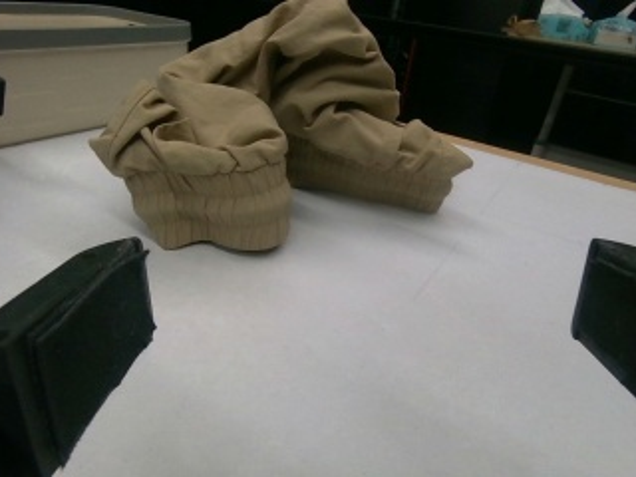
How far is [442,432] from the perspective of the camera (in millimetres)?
170

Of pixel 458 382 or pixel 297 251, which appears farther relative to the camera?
pixel 297 251

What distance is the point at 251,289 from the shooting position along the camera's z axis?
23.9 cm

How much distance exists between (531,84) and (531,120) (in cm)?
13.3

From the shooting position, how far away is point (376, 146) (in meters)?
0.295

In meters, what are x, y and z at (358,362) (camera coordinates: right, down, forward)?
(0.019, 0.057, 0.198)

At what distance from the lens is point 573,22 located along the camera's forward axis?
1.405 meters

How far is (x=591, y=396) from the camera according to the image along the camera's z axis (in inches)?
7.58

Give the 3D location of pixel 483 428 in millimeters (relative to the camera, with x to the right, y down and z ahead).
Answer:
(67, 77, 173)

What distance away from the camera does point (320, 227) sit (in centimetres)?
30.6

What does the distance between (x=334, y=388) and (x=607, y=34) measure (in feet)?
5.473

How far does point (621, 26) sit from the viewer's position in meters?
1.349

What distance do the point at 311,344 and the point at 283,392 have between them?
3.1 centimetres

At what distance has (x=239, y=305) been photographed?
0.226 m

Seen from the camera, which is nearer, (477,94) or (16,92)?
(16,92)

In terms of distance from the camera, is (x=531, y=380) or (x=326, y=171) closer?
(x=531, y=380)

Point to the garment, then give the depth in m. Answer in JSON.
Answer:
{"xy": [273, 150], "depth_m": 0.249}

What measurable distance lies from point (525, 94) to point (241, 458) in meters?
1.801
